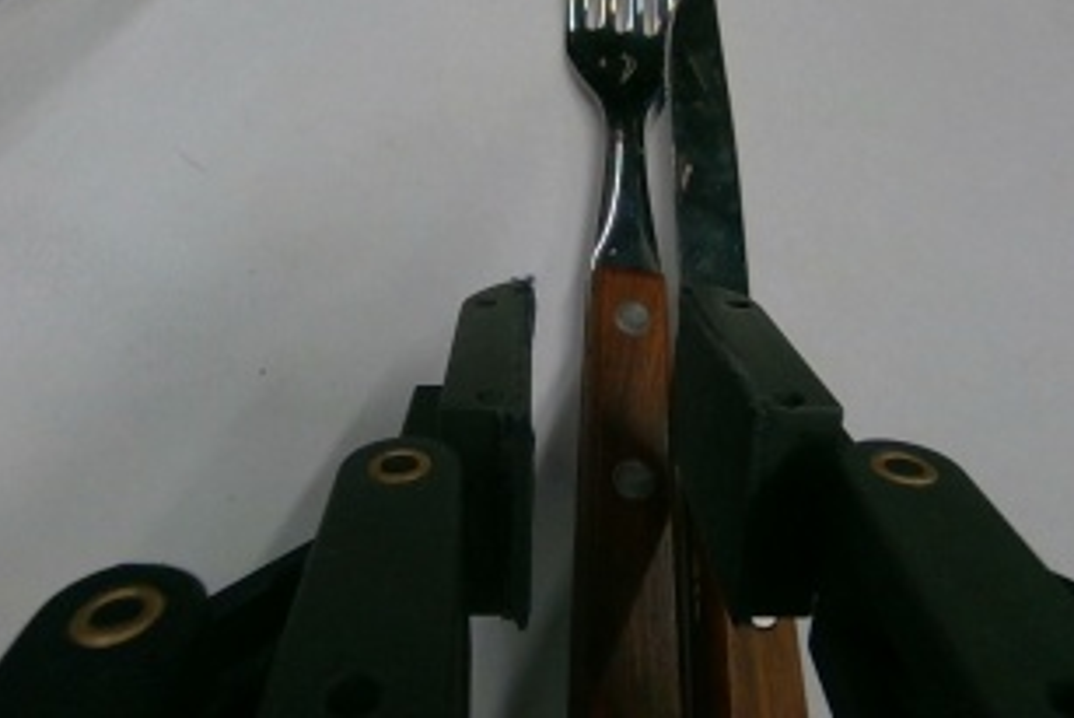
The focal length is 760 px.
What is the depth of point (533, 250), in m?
0.143
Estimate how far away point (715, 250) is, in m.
0.141
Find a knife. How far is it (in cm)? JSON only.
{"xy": [743, 656], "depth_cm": 8.4}
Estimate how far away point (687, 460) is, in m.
0.089
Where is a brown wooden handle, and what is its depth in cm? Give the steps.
Pixel: (624, 618)
Edge pixels: (578, 493), (669, 493)
Span in pixels = 669 - 578 = 91 px
Real span: about 1.1 cm
Depth = focal length * real span / span in pixels = 760 * 1.1 / 91 = 9.2 cm
